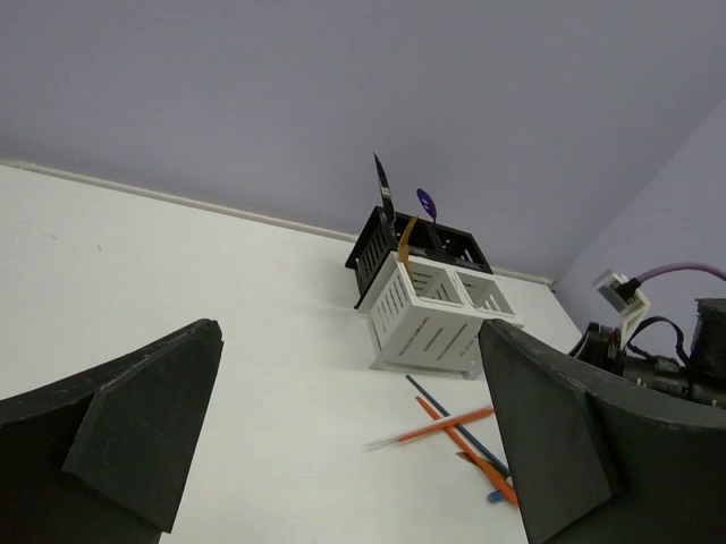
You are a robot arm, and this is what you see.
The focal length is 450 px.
Give me the depth of the spot at pixel (621, 203). No need to be exact.
~0.98 metres

Looking at this photo, what's the depth of the containers near (427, 304)? No need to be exact.
~0.56 metres

What's the camera depth reading for the spot at pixel (626, 150)? No need to be exact.
~0.88 metres

How far back from the lens is the spot at pixel (562, 171)? No need to be exact.
~0.89 metres

I'd like to know the distance between the spot at pixel (344, 393) and the containers near (427, 304). No need to be exact.
~0.15 metres

Please estimate how far the spot at pixel (621, 203) lies from the spot at pixel (342, 323). No need to be exact.
~0.72 metres

how far past the spot at pixel (597, 331) is the spot at pixel (342, 323), depth-wise
No need to be exact.
~0.21 metres

Find the depth of the spot at pixel (344, 393). No need to be exact.
~0.56 metres

